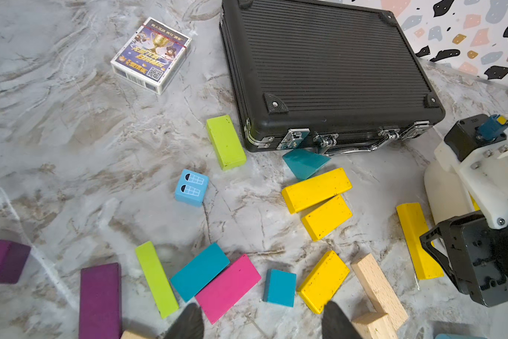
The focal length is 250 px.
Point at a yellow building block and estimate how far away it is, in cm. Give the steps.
Position in the image: (330, 271)
Edges: (307, 304), (340, 259)
Size in pixels = √((340 − 307)² + (304 − 259)²) = 56 px
True size ≈ 6.0 cm
Distance = focal length × true size / size in pixels = 250 × 6.0 / 56 = 26.8 cm
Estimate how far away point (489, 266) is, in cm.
21.0
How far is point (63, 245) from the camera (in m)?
0.227
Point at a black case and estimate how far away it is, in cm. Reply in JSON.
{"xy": [333, 85], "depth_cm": 31.4}
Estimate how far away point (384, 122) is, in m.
0.326
